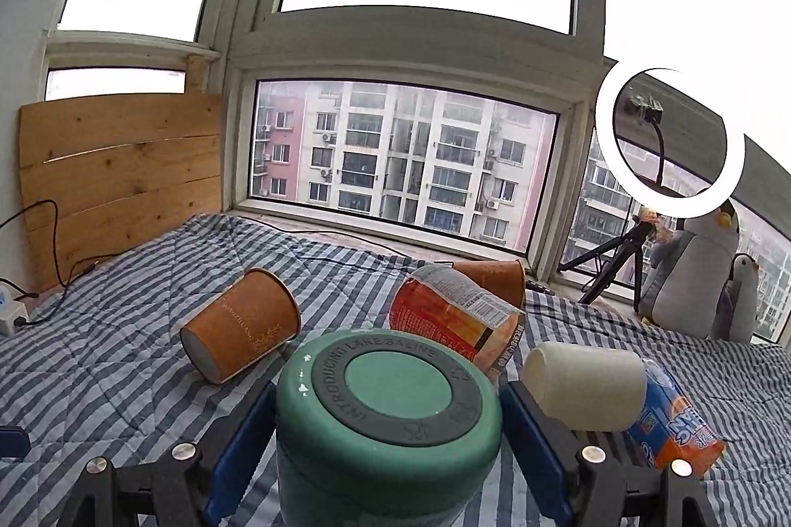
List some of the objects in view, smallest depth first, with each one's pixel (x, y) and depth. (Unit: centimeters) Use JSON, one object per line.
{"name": "white cylindrical container", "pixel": [583, 387], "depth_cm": 21.6}
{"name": "brown paper cup", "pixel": [258, 314], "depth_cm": 24.7}
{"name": "brown paper cup", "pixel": [506, 280], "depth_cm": 38.1}
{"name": "wooden plank board", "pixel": [119, 226], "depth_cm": 42.9}
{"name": "black tripod", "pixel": [629, 244], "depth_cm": 43.9}

